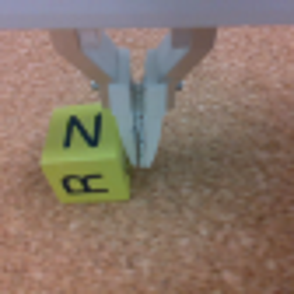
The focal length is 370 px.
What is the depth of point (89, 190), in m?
0.189
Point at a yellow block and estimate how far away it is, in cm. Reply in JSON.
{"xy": [85, 159], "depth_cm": 17.0}
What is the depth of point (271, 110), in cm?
20.9
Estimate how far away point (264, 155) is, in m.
0.189
